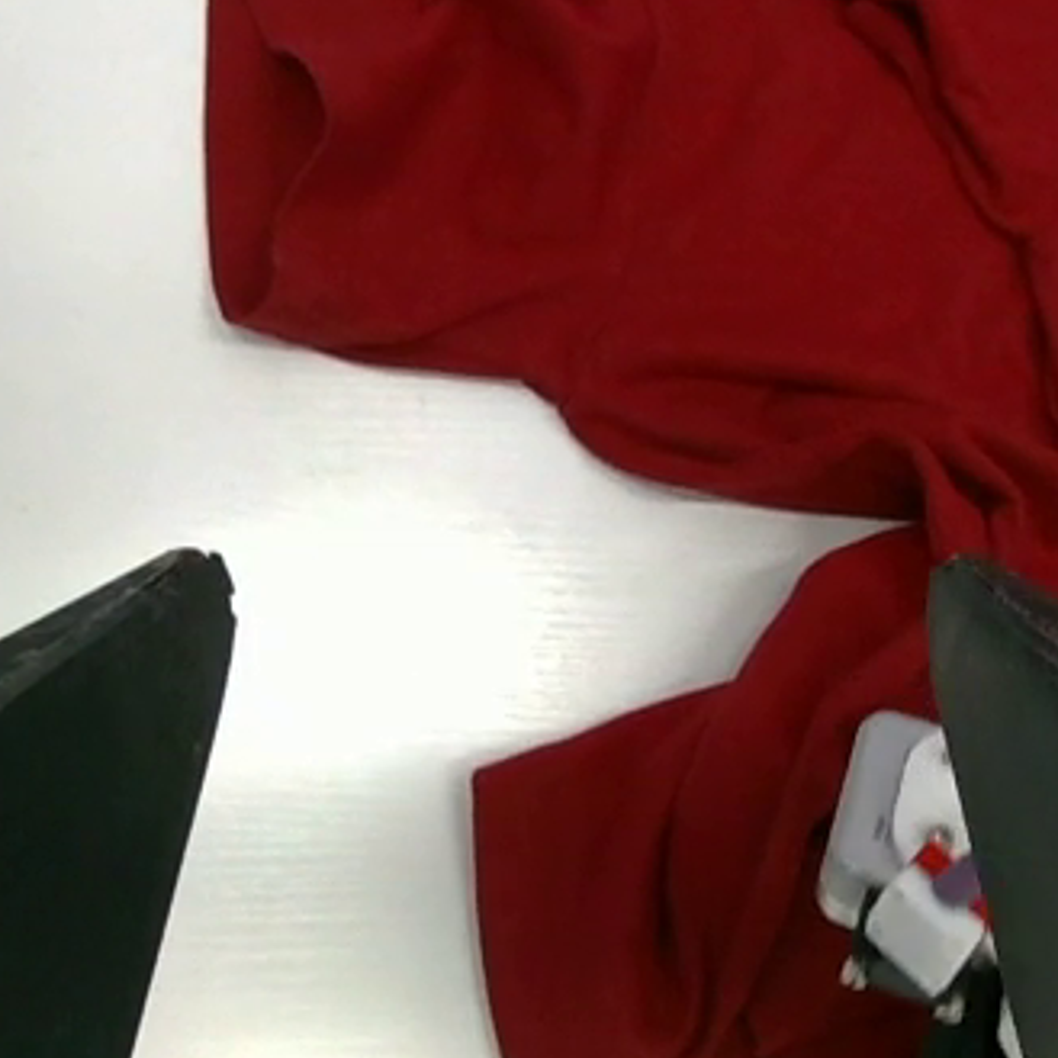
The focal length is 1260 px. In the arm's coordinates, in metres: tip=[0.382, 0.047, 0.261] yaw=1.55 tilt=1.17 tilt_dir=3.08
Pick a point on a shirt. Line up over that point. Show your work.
Shirt: at (879, 194)
Going straight down, the gripper lands at: (521, 711)
Offset right in the picture: about 0.118 m
Offset up in the picture: about 0.173 m
Picture right, in the arm's axes = (cos(yaw), sin(yaw)) = (cos(1.55), sin(1.55)) = (0.021, 1.000)
Picture up, in the arm's axes = (-sin(yaw), cos(yaw)) = (-1.000, 0.021)
Move = offset right * picture right + offset up * picture up = 0.118 * (0.021, 1.000) + 0.173 * (-1.000, 0.021) = (-0.171, 0.122) m
Goal = tip + move = (0.382, 0.047) + (-0.171, 0.122) = (0.211, 0.169) m
Distance to move = sqrt((-0.171)^2 + 0.122^2) = 0.210 m
Lined up already (within 0.02 m)? 0.210 >= 0.02, so no
